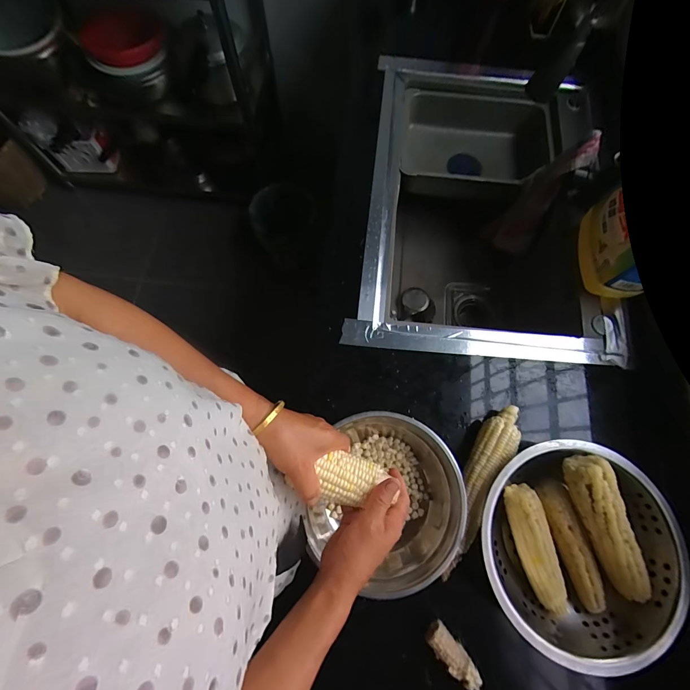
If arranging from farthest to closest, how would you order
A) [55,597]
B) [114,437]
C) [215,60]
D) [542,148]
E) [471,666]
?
[215,60], [542,148], [471,666], [114,437], [55,597]

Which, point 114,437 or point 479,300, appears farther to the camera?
point 479,300

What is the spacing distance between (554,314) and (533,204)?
0.249m

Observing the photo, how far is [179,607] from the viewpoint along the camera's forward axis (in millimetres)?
146

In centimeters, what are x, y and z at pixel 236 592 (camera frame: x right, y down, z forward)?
(-5.9, 13.4, 18.1)

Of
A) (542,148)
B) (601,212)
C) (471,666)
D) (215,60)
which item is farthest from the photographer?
(215,60)

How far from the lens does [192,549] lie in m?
0.163

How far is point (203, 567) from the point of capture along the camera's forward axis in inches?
6.46

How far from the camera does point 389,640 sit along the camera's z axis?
468 millimetres

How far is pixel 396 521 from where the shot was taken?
0.373 metres

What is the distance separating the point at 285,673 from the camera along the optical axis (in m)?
0.285

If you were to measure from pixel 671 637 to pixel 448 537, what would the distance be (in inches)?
11.44

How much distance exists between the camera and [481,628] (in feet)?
1.624

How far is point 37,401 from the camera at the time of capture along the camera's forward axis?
139 millimetres

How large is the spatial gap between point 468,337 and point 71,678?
59.2 centimetres

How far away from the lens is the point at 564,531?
18.64 inches

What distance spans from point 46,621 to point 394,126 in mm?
874

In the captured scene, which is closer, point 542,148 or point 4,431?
point 4,431

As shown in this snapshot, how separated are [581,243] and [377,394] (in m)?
0.503

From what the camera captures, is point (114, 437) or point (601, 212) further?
point (601, 212)

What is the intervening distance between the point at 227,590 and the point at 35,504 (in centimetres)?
10.0

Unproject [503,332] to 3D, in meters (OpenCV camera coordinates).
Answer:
(0.286, -0.022, 0.600)

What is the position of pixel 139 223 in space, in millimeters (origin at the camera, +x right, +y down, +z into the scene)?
(-983, -580, 1592)
